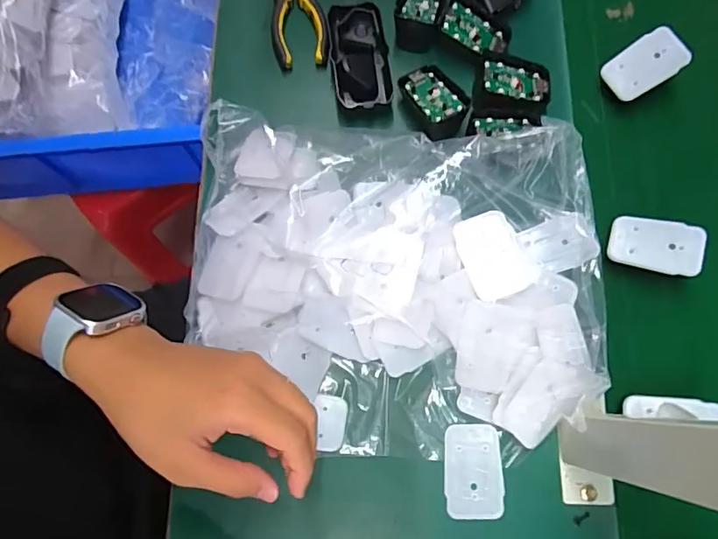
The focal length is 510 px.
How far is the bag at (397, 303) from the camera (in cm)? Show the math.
Opposite edges: (184, 309), (605, 309)
Real size ≈ 33.3 cm
Size in pixels = 605 − 184 = 421 px
Depth = focal length × real size / size in pixels = 510 × 33.3 / 421 = 40.3 cm
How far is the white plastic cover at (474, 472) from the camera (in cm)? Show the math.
Opposite edges: (474, 423), (474, 520)
Real size ≈ 7.6 cm
Size in pixels = 520 − 423 = 97 px
Depth = focal length × real size / size in pixels = 510 × 7.6 / 97 = 40.0 cm
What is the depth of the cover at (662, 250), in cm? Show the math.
Opposite edges: (609, 237), (704, 253)
Real size ≈ 8.0 cm
Size in pixels = √((704 − 609)² + (253 − 237)²) = 96 px
Depth = focal length × real size / size in pixels = 510 × 8.0 / 96 = 42.5 cm
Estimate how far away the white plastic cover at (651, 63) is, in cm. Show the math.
Opposite edges: (610, 90), (680, 39)
Real size ≈ 7.9 cm
Size in pixels = √((680 − 610)² + (90 − 39)²) = 87 px
Depth = focal length × real size / size in pixels = 510 × 7.9 / 87 = 46.3 cm
